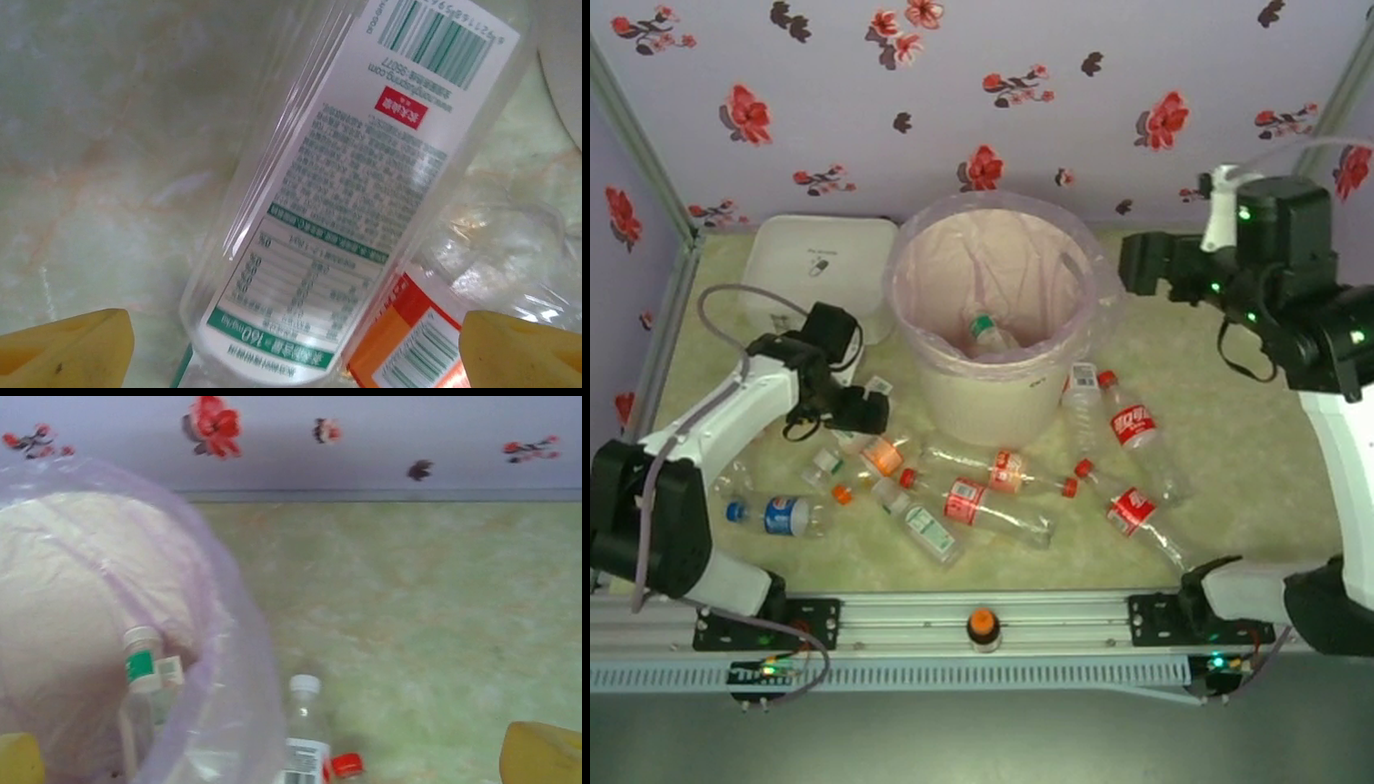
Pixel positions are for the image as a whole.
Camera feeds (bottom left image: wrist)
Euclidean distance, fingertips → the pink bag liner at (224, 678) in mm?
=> The fingertips are 135mm from the pink bag liner at (224, 678).
